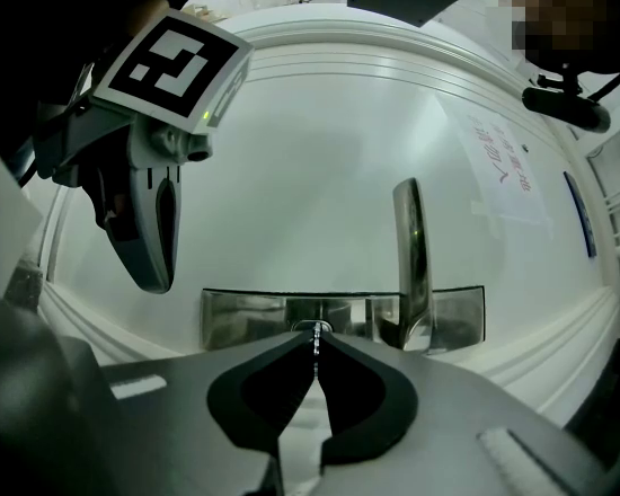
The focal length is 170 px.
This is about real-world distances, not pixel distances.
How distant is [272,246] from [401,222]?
0.441ft

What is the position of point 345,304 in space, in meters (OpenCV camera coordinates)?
(0.034, 0.055, 0.158)

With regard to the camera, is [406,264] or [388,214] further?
[388,214]

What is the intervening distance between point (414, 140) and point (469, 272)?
20.5 cm

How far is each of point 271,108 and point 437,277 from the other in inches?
13.89

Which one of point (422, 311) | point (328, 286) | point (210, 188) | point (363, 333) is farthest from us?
point (210, 188)

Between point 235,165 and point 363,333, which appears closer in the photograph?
point 363,333

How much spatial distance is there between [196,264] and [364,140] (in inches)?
10.93

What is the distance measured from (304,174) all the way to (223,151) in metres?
0.136

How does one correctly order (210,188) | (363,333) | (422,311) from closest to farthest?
1. (422,311)
2. (363,333)
3. (210,188)

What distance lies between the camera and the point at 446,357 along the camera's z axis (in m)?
0.131

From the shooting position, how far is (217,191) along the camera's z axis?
0.692 ft

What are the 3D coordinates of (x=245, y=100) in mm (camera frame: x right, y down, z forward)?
(-125, -270, 250)

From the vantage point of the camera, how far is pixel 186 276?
0.620 feet

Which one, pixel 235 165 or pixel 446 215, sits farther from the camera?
pixel 235 165

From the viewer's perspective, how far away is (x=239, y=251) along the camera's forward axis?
0.628ft

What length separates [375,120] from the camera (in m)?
0.220

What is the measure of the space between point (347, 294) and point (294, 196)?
128 millimetres

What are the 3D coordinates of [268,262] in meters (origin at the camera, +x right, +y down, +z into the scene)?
(-0.045, 0.015, 0.186)

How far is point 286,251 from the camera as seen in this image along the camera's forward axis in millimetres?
187

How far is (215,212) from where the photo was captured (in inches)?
8.05

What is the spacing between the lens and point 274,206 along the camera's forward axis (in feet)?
0.655

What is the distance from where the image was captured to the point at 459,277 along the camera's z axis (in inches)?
6.19
